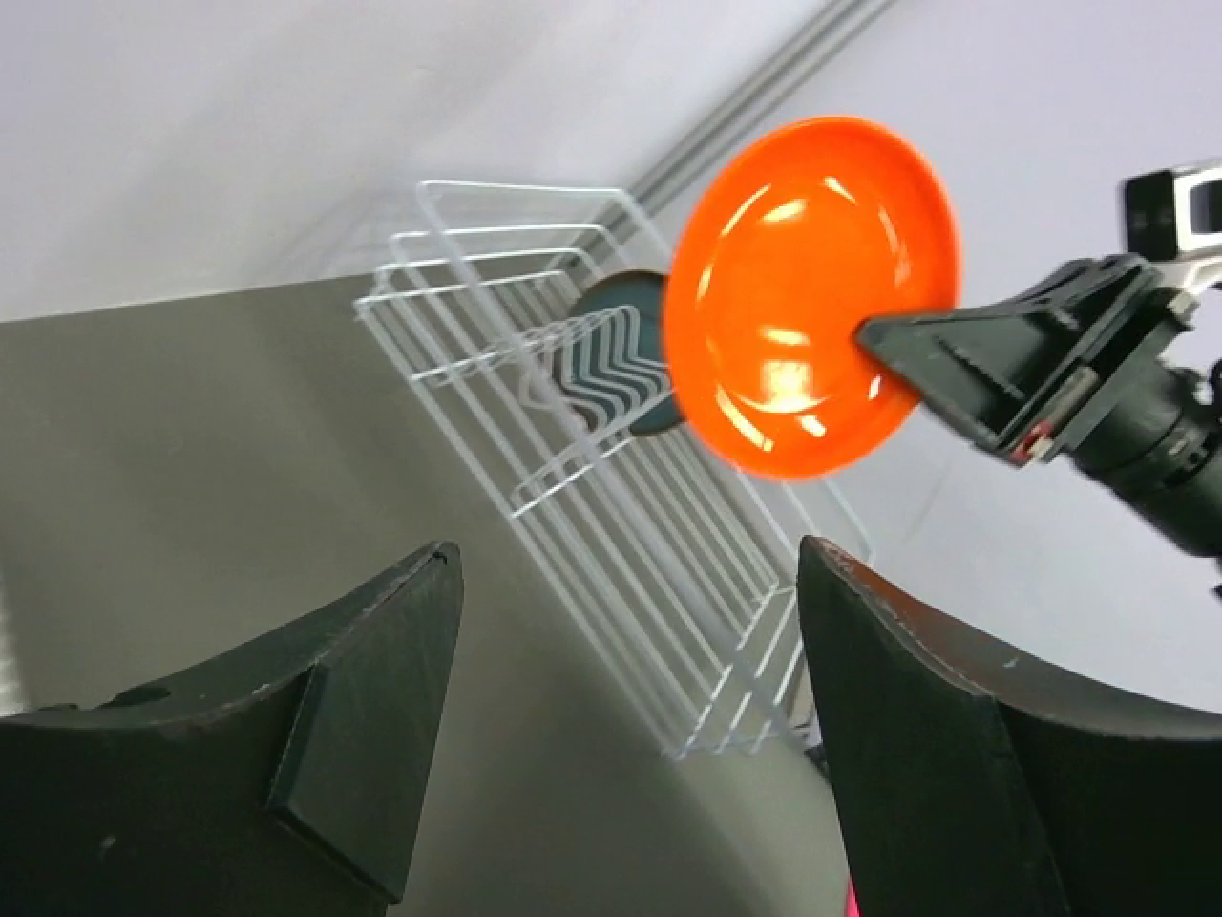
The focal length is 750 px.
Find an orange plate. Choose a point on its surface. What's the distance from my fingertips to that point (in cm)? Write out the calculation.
Where the fingertips would meet: pixel (625, 556), depth ≈ 14.9 cm
Orange plate: pixel (821, 234), depth ≈ 32.3 cm
Ahead = object depth − fingertip depth = 32.3 − 14.9 = 17.4 cm
Right of the fingertips ≈ 8.6 cm
Down from the fingertips ≈ -11.7 cm
Straight-line distance = √(ahead² + right² + down²) = √(17.4² + 8.6² + (-11.7)²) = 22.7 cm
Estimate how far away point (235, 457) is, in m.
0.38
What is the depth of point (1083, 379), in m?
0.32
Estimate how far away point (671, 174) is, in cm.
75.2
